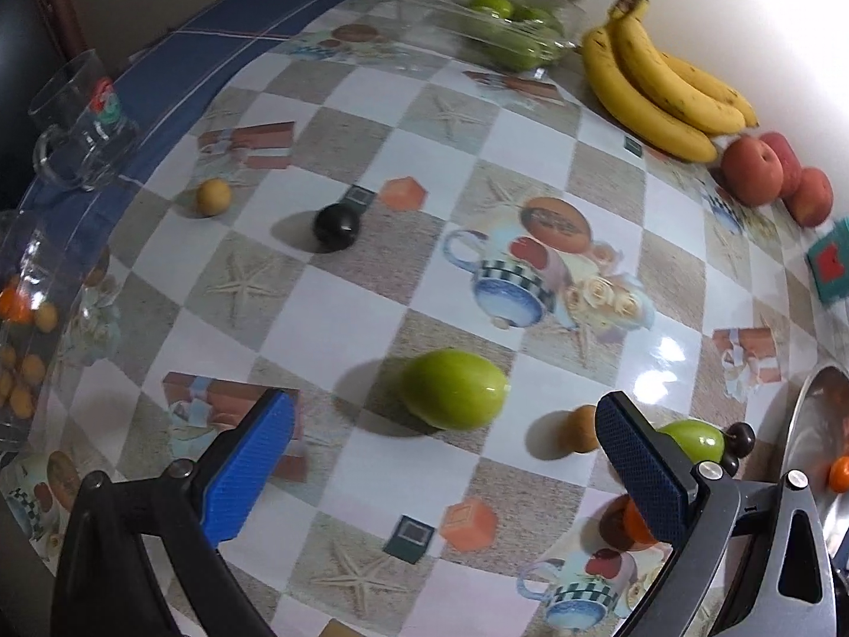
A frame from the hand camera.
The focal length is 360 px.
How broad is the green fruit at (455, 389), in cm? No need to be exact. 5
How far is it from the small tan fruit at (581, 428) over to the black ball at (337, 227), in cm? No need to be exact. 17
i need the depth for the green fruit at (455, 389)
(Unit: cm) No need to be exact. 15
Now determine: the small tan fruit at (581, 428) or the black ball, which is farther from the camera? black ball
